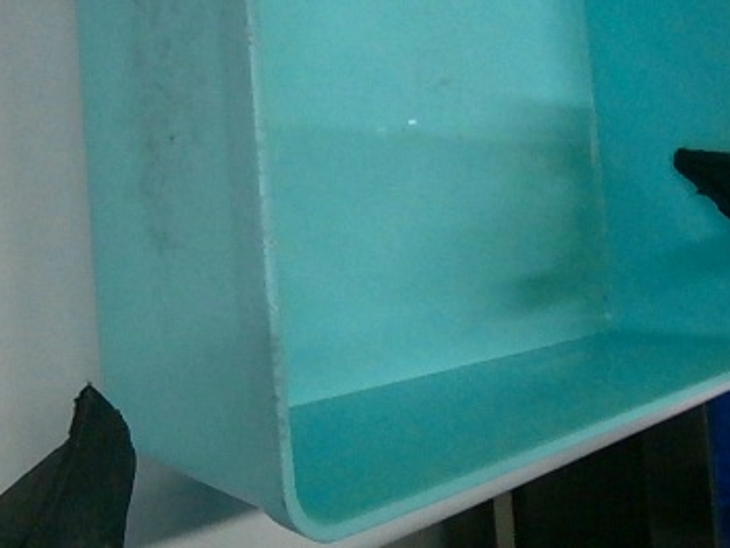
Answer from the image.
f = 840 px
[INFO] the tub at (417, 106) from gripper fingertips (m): 0.275
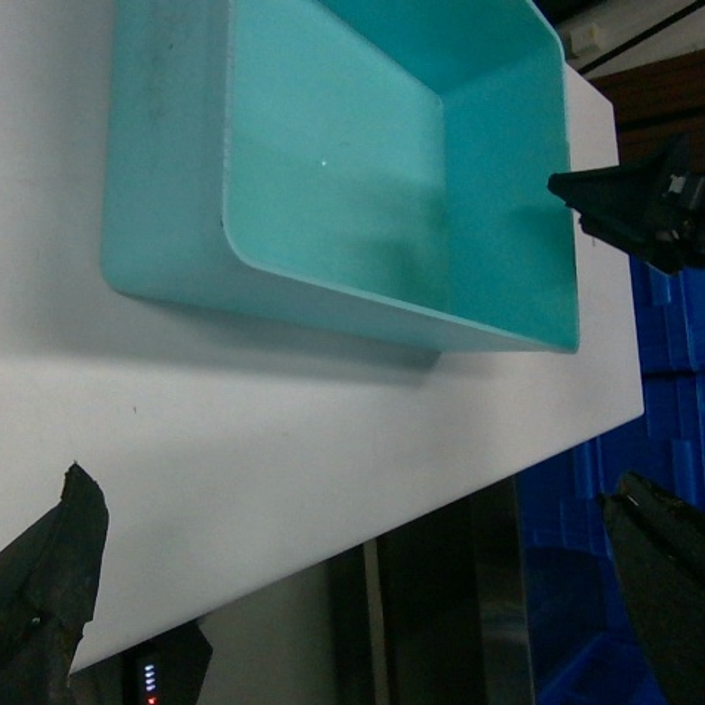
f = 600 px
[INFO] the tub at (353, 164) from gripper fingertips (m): 0.338
